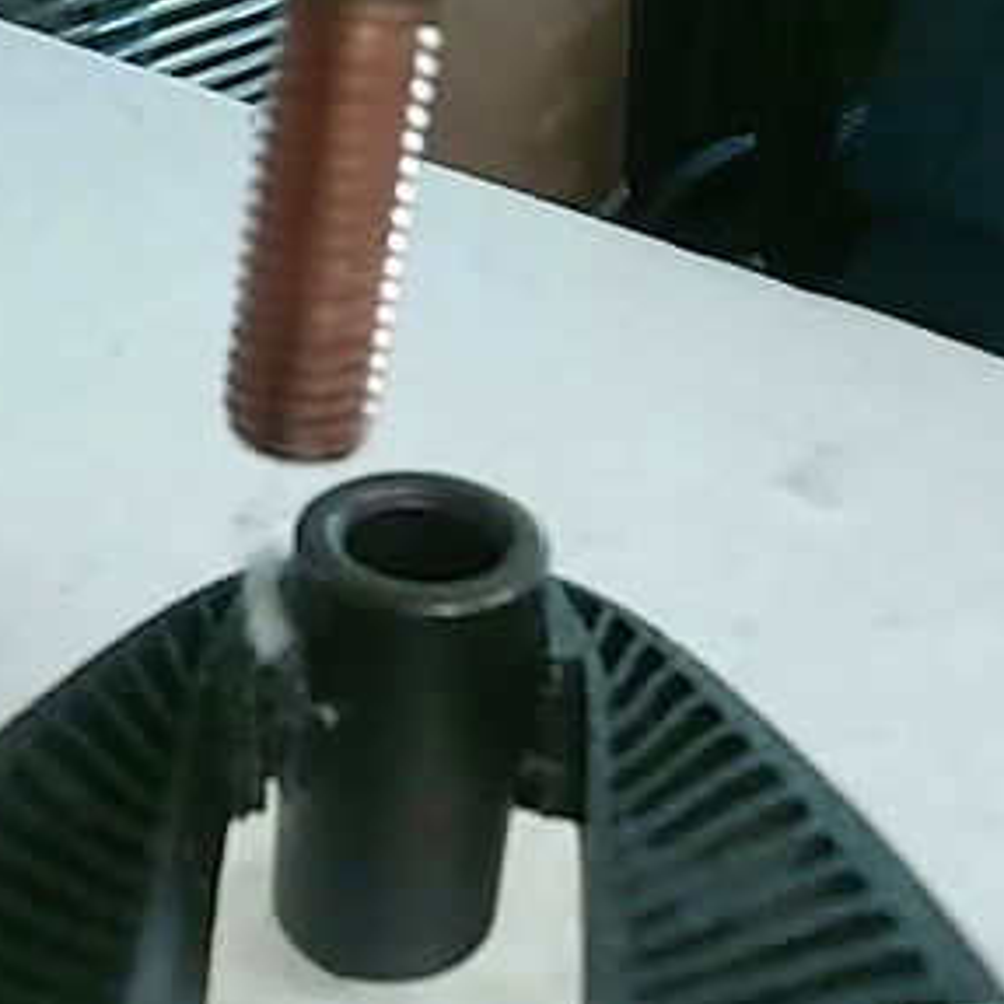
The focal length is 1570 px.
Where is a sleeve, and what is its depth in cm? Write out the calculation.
Position in the image: (414, 795)
Endpoints: (385, 474), (437, 971)
Size in pixels = sqrt((437 - 385)^2 + (971 - 474)^2) = 500 px
True size ≈ 4.2 cm
Distance = focal length * true size / size in pixels = 1570 * 4.2 / 500 = 13.2 cm
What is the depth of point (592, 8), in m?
1.427
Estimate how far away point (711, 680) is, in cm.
11.9
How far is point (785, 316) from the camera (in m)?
0.477
